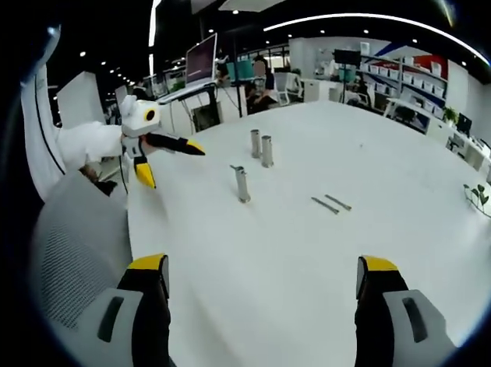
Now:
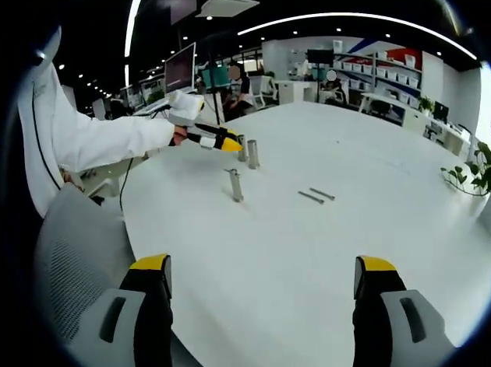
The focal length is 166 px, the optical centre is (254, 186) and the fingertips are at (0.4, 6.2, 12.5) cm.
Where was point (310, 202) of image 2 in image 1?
[324, 210]
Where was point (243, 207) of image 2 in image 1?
[250, 208]
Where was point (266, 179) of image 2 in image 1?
[278, 179]
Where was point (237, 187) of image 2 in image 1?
[243, 187]
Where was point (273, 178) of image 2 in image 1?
[286, 178]
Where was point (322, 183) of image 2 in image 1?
[338, 190]
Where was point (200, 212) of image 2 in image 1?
[203, 210]
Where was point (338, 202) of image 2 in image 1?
[354, 213]
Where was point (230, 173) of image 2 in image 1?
[236, 171]
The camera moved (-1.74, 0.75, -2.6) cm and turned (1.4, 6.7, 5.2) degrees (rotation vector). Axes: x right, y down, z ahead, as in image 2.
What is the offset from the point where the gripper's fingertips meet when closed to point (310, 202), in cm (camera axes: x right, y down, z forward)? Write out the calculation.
In image 1: (324, 210)
Lens distortion: small
Corrected for the turn = (324, 210) rotated by (-1.4, -6.7, -5.2) degrees = (304, 208)
Disparity in x = 304 - 310 = -6 px, too small to triangulate
Estimated depth ~ 27.8 cm
Right of the camera ~ 9.9 cm
Down from the camera ~ 2.8 cm
From the fingertips = (right, down, depth) - fingertips = (9.9, 2.8, 27.8) - (0.4, 6.2, 12.5) = (9.5, -3.4, 15.3) cm
Between the fingers? no
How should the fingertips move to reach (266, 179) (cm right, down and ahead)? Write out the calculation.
In image 1: (278, 179)
Lens distortion: small
Corrected for the turn = (278, 179) rotated by (-1.4, -6.7, -5.2) degrees = (258, 182)
Disparity in x = 258 - 266 = -8 px, too small to triangulate
Estimated depth ~ 34.3 cm
Right of the camera = (x - centre x) * depth / focal length = (266 - 254) * 34.3 / 166 = 2.5 cm
Down from the camera = (y - centre y) * depth / focal length = (179 - 186) * 34.3 / 166 = -1.4 cm
From the fingertips = (right, down, depth) - fingertips = (2.5, -1.4, 34.3) - (0.4, 6.2, 12.5) = (2.1, -7.6, 21.8) cm
Between the fingers? no
